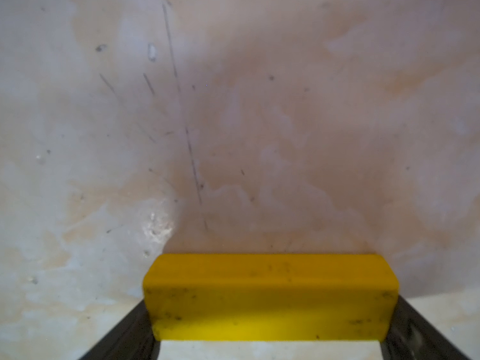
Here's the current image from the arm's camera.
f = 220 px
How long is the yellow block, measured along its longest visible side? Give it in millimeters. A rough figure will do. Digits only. 90
